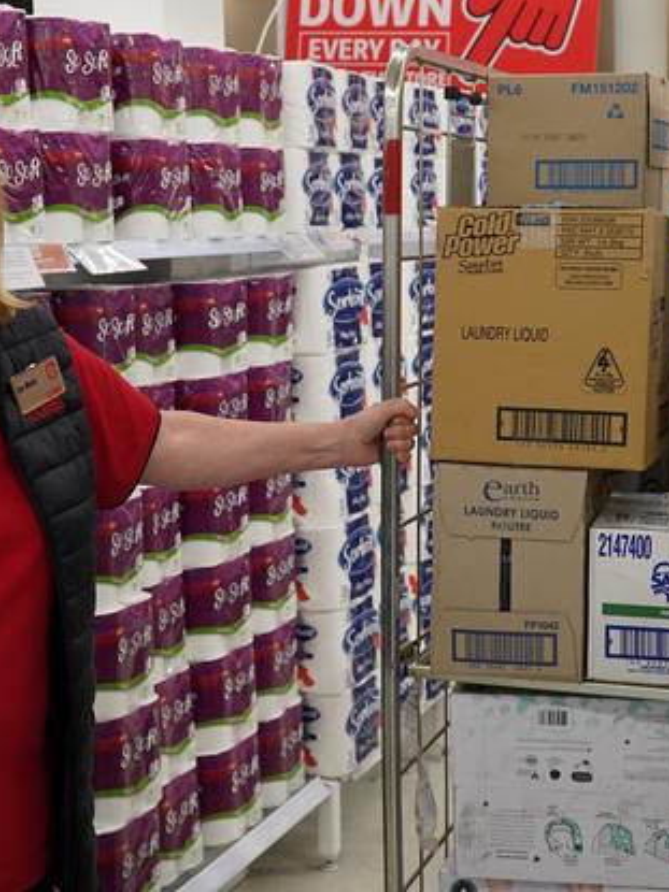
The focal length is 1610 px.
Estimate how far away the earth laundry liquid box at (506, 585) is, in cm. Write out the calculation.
Edge pixels: (518, 467), (518, 679)
Real size ≈ 30.1 cm
Size in the image = 679 − 467 = 212 px
Distance = focal length × real size ÷ size in the image = 1610 × 30.1 ÷ 212 = 228.6 cm
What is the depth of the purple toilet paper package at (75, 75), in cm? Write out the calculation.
Edge pixels: (70, 18), (70, 131)
Real size ≈ 20.4 cm
Size in the image = 131 − 18 = 113 px
Distance = focal length × real size ÷ size in the image = 1610 × 20.4 ÷ 113 = 290.7 cm
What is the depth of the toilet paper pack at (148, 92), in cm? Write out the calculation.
Edge pixels: (146, 33), (149, 138)
Real size ≈ 20.4 cm
Size in the image = √((149 − 146)² + (138 − 33)²) = 105 px
Distance = focal length × real size ÷ size in the image = 1610 × 20.4 ÷ 105 = 312.8 cm
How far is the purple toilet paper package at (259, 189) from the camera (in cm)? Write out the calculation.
Edge pixels: (262, 147), (265, 231)
Real size ≈ 18.8 cm
Size in the image = √((265 − 262)² + (231 − 147)²) = 84 px
Distance = focal length × real size ÷ size in the image = 1610 × 18.8 ÷ 84 = 360.3 cm
